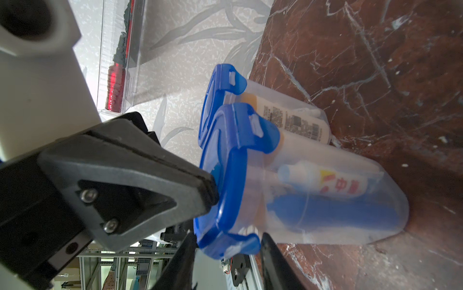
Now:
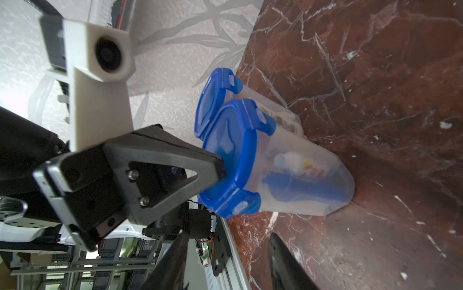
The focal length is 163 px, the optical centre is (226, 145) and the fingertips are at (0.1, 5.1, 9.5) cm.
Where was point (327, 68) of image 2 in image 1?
[362, 45]
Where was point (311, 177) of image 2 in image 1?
[339, 193]
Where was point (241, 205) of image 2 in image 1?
[232, 249]
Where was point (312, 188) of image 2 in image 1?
[343, 210]
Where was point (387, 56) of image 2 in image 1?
[460, 15]
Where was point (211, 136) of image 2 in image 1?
[207, 147]
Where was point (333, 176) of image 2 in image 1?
[374, 191]
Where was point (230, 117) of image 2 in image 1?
[221, 128]
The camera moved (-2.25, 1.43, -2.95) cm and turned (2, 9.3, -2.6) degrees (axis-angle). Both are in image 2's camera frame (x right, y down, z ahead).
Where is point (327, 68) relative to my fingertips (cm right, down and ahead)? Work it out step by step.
Match in image 1: (362, 45)
Lens distortion: small
Corrected for the turn = (362, 45) rotated by (-2, -9.3, 2.6) degrees = (324, 68)
Disparity in x = 324 − 327 = -3 px, too small to triangulate
Depth ≈ 23.6 cm
Right of the camera ≈ 14.7 cm
Down from the camera ≈ -10.5 cm
From the fingertips = (right, down, depth) − fingertips = (14.7, -10.5, 23.6) − (0.1, 5.1, 9.5) = (14.6, -15.6, 14.1) cm
Between the fingers? no
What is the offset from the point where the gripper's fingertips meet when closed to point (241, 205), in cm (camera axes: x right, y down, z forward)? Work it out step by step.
Match in image 1: (232, 249)
Lens distortion: small
Corrected for the turn = (232, 249) rotated by (-2, -9.3, 2.6) degrees = (200, 258)
Disparity in y = 258 − 205 = 53 px
Pixels from centre = 258 − 145 = 113 px
Depth = (focal length × move down − pixels from centre × move ahead) ÷ disparity = (163 × 1.43 − 113 × (-2.95)) ÷ 53 = (233.09 − (-333.35)) ÷ 53 = 566.44 ÷ 53 = 10.7 cm
Right of the camera ≈ 1.0 cm
Down from the camera ≈ 3.7 cm
From the fingertips = (right, down, depth) − fingertips = (1.0, 3.7, 10.7) − (0.1, 5.1, 9.5) = (0.9, -1.4, 1.2) cm
Between the fingers? no
